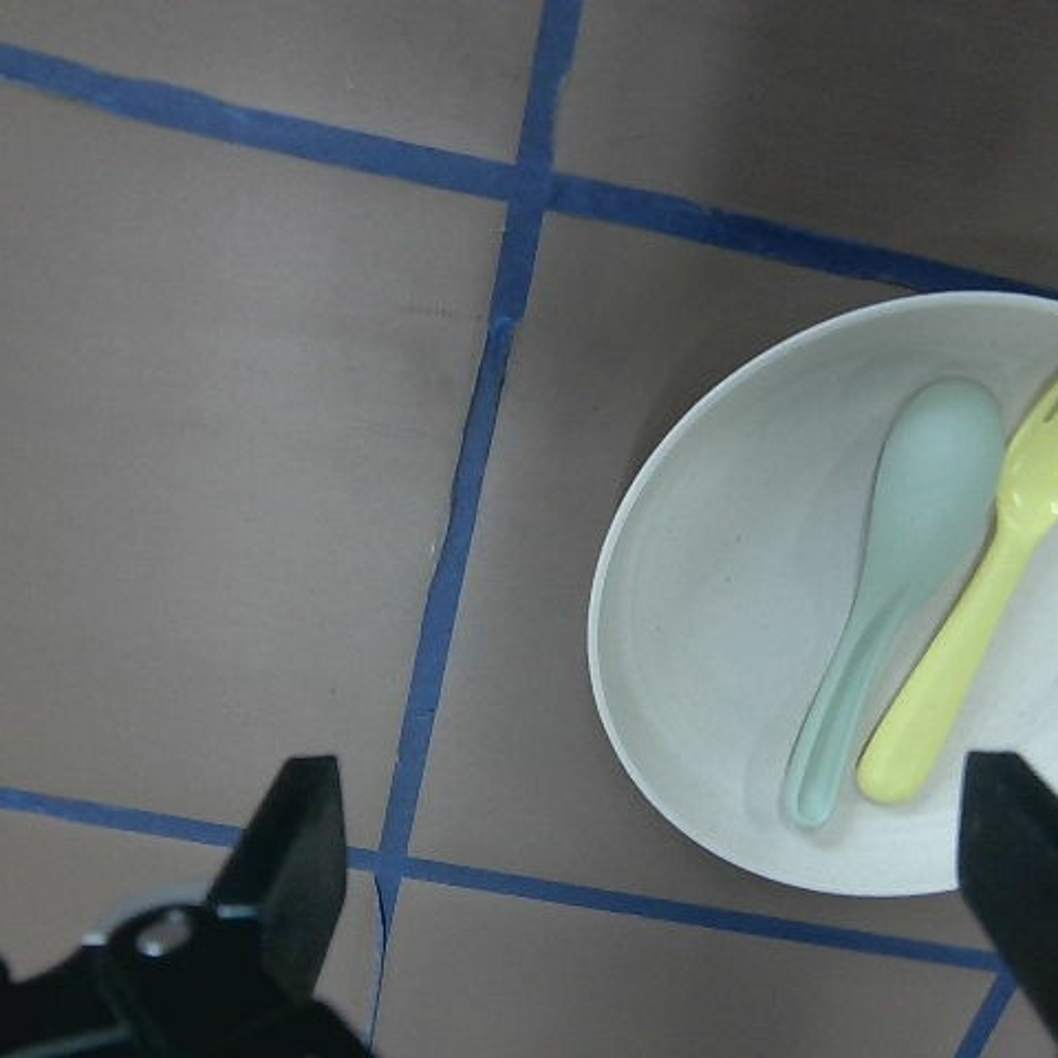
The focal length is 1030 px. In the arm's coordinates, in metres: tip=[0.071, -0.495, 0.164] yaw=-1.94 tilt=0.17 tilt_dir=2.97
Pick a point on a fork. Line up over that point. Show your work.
Fork: pixel (1054, 450)
Going straight down, the gripper lands at: (606, 458)
Gap right in the picture ≈ 0.130 m
Gap up in the picture ≈ 0.003 m
Picture right, in the arm's axes = (cos(yaw), sin(yaw)) = (cos(-1.94), sin(-1.94)) = (-0.361, -0.933)
Picture up, in the arm's axes = (-sin(yaw), cos(yaw)) = (0.933, -0.361)
Move = gap right × picture right + gap up × picture up = 0.130 × (-0.361, -0.933) + 0.003 × (0.933, -0.361) = (-0.044, -0.122) m
New position = tip + move = (0.071, -0.495) + (-0.044, -0.122) = (0.027, -0.617) m
Distance to move = √((-0.044)² + (-0.122)²) = 0.130 m
Lined up to begin with (within 0.02 m)? 0.130 ≥ 0.02, so no
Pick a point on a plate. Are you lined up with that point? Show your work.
Plate: pixel (730, 552)
Going straight down, the gripper lands at: (606, 458)
Gap right in the picture ≈ 0.039 m
Gap up in the picture ≈ -0.031 m
Picture right, in the arm's axes = (cos(yaw), sin(yaw)) = (cos(-1.94), sin(-1.94)) = (-0.361, -0.933)
Picture up, in the arm's axes = (-sin(yaw), cos(yaw)) = (0.933, -0.361)
Move = gap right × picture right + gap up × picture up = 0.039 × (-0.361, -0.933) + (-0.031) × (0.933, -0.361) = (-0.043, -0.025) m
New position = tip + move = (0.071, -0.495) + (-0.043, -0.025) = (0.028, -0.520) m
Distance to move = √((-0.043)² + (-0.025)²) = 0.050 m
Lined up (within 0.02 m)? 0.050 ≥ 0.02, so no
